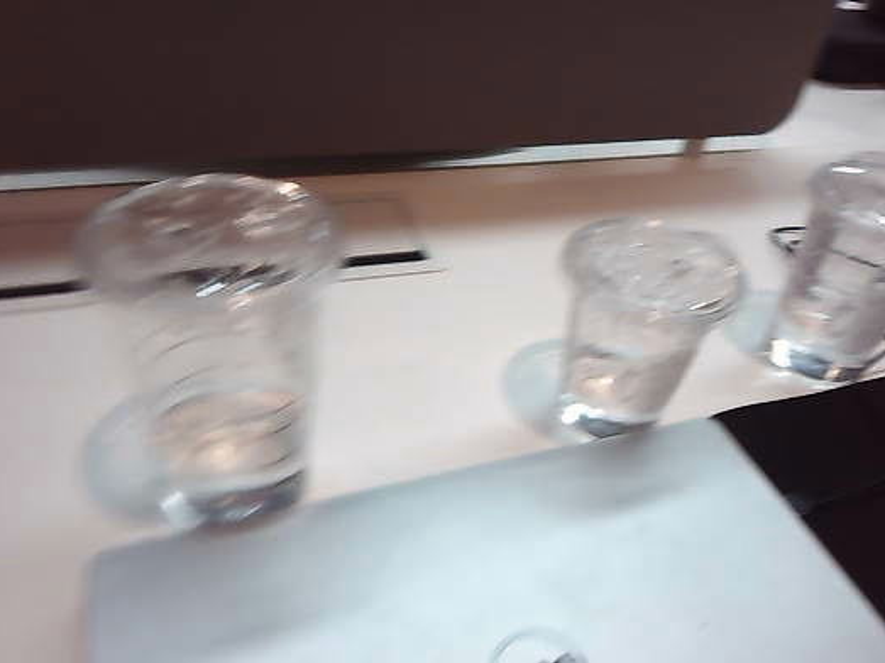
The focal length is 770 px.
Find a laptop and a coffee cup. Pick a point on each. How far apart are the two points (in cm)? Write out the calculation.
Laptop: at (615, 592), depth: about 34.6 cm
Coffee cup: at (642, 323), depth: about 37.2 cm
Offset across the image: about 12.5 cm
Depth offset = 37.2 - 34.6 = 2.6 cm
Total distance = sqrt(offset across the image^2 + depth offset^2) = sqrt(12.5^2 + 2.6^2) = 12.8 cm
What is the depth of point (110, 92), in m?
0.533
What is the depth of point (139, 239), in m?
0.281
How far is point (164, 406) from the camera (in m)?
0.309
